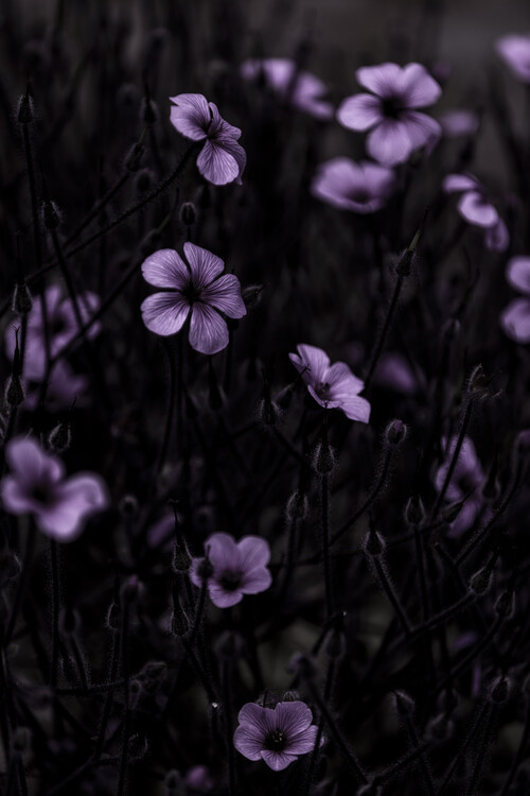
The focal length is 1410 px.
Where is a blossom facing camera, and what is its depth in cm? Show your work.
Pixel: (191, 296)
Edges: (154, 253), (227, 344)
Span in the image = √((227 − 154)² + (344 − 253)²) = 117 px
Real span ≈ 3.4 cm
Distance from the camera = focal length × real span ÷ span in the image = 1410 × 3.4 ÷ 117 = 41.0 cm
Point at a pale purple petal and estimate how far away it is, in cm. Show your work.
Pixel: (208, 330)
Edges: (199, 304), (214, 352)
Span in the image = √((214 − 199)² + (352 − 304)²) = 50 px
Real span ≈ 1.5 cm
Distance from the camera = focal length × real span ÷ span in the image = 1410 × 1.5 ÷ 50 = 42.3 cm
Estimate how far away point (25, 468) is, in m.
0.331
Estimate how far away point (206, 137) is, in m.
0.415
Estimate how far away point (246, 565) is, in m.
0.422
